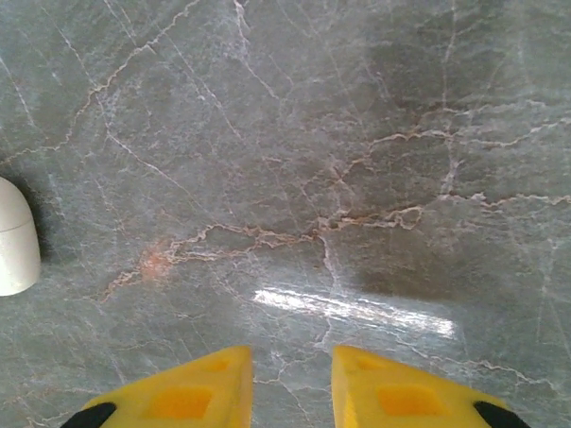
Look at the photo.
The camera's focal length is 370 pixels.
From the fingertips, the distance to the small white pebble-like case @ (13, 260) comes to 10.4 centimeters.
